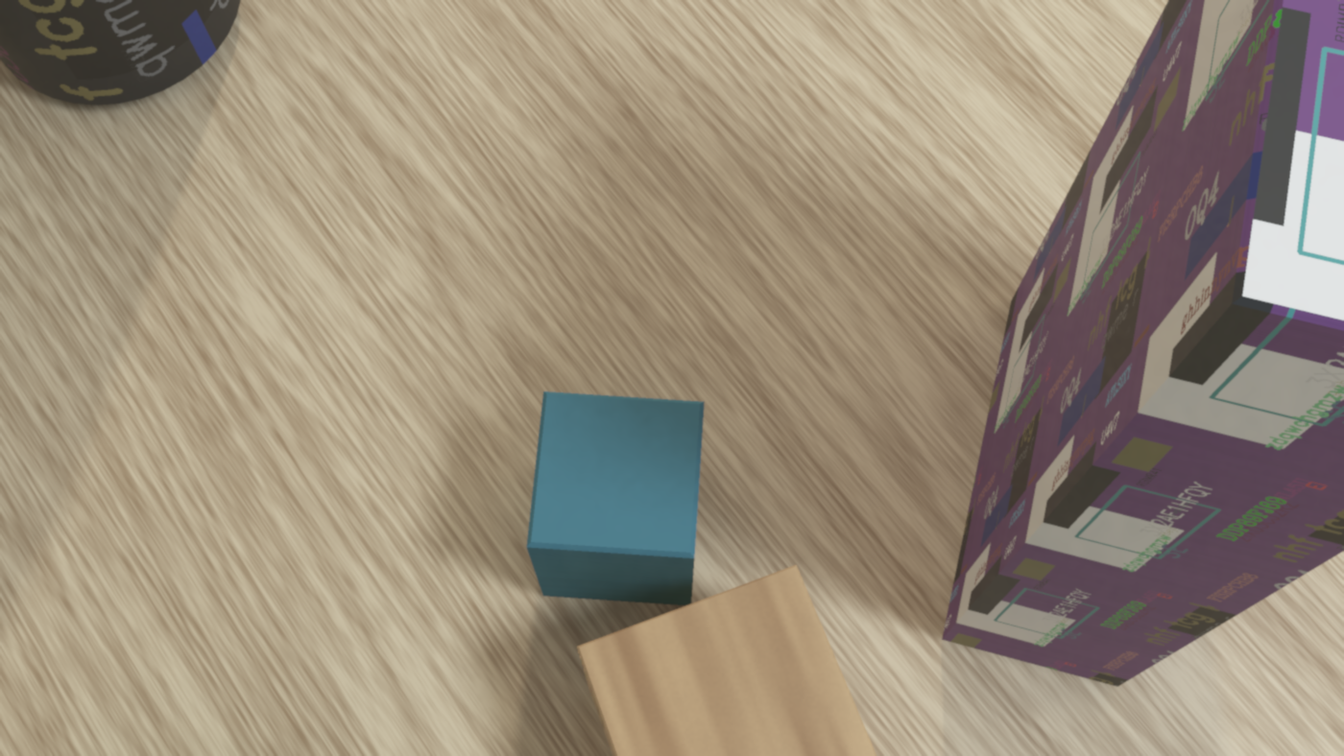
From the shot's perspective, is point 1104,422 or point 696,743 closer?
point 1104,422

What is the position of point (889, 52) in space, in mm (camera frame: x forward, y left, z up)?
(383, -58, 87)

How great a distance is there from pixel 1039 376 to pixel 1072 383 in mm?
38

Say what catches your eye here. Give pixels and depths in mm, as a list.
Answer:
- block [616, 498]: 291 mm

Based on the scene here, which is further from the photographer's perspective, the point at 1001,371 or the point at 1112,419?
the point at 1001,371

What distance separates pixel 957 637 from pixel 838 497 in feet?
0.140

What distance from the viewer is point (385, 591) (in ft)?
1.075

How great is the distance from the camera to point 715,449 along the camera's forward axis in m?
0.341

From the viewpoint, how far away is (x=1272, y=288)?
0.515ft

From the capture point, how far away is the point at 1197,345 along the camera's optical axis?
16.8cm

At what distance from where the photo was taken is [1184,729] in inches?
12.47

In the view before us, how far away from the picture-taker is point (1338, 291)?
15.7cm

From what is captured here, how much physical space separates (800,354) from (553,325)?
0.200ft

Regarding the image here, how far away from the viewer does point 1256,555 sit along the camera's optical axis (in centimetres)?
22.4

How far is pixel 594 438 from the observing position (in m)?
0.295

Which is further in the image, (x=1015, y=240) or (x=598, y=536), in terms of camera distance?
(x=1015, y=240)

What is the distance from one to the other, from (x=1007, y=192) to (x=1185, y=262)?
7.39 inches

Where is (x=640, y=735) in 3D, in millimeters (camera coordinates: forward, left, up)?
(271, 6, -68)
